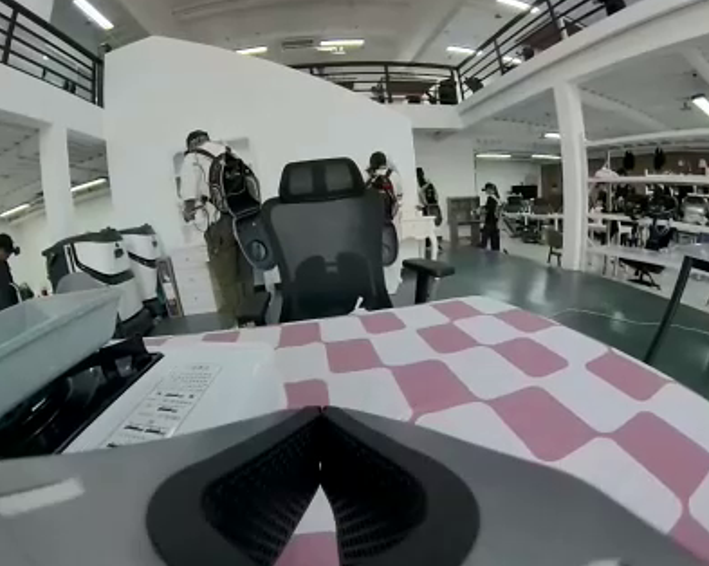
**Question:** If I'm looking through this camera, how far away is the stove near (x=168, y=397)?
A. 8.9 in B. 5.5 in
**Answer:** B

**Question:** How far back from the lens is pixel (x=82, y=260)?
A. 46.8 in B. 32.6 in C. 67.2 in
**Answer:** C

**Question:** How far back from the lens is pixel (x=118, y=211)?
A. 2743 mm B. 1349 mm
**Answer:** A

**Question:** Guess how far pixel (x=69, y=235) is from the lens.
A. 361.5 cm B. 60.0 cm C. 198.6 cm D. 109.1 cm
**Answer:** C

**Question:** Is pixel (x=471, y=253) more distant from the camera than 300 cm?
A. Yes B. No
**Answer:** A

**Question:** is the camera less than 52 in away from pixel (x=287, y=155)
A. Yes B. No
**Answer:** B

